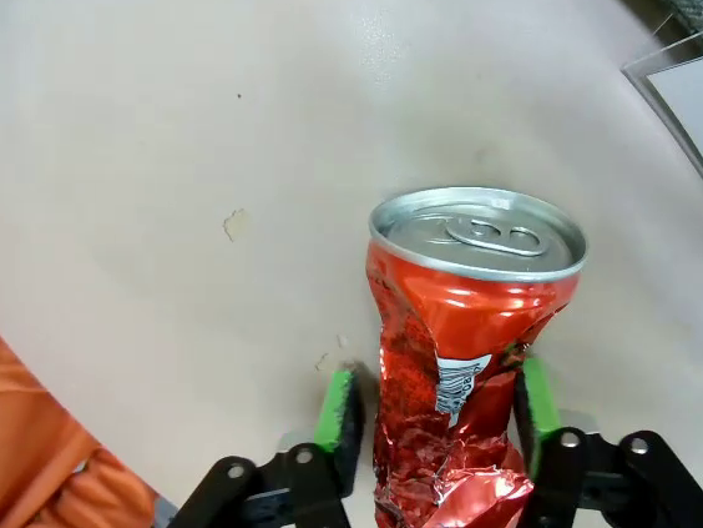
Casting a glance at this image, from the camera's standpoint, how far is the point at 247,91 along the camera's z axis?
0.134 meters

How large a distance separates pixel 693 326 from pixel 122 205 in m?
0.219

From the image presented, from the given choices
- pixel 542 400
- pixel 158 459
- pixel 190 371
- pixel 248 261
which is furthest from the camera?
pixel 158 459

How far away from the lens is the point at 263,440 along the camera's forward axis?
193 mm

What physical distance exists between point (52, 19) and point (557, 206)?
20.3cm

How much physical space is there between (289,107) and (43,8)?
12.7cm

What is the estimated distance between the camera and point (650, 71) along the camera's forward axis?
100 millimetres

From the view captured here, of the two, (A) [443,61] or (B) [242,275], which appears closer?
(A) [443,61]

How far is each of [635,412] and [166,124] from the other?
204 millimetres

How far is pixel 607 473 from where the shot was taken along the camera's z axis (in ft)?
0.279

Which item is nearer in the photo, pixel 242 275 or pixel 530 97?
pixel 530 97

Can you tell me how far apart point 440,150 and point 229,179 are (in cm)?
7.0

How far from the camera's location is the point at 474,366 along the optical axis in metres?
0.100

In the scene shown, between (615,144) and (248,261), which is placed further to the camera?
(248,261)

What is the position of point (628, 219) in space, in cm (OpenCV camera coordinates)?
(8.5, -1.4, 12.0)

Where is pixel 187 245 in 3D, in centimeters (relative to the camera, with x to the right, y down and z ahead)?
(-6.1, -0.7, 16.2)

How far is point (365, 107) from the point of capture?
0.419 feet

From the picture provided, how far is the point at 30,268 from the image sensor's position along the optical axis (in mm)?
193

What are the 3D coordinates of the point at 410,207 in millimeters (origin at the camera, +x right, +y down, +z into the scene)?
(16, -15, 122)

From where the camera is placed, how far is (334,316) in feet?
0.519

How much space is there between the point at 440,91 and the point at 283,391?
127 mm

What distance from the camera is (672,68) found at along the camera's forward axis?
3.49 inches

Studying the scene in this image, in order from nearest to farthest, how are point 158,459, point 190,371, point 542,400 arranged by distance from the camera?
point 542,400 < point 190,371 < point 158,459
